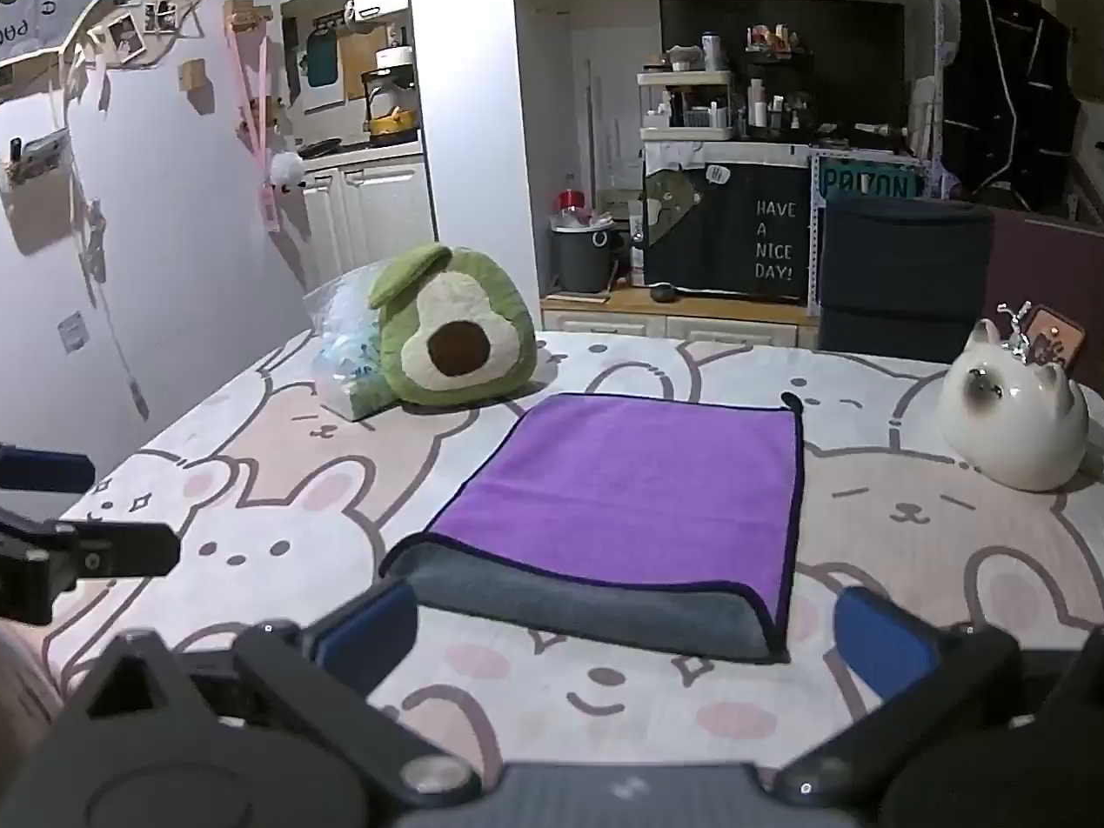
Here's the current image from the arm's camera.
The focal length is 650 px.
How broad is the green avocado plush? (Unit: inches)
6.9 inches.
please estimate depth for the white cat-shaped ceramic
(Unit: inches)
20.3 inches.
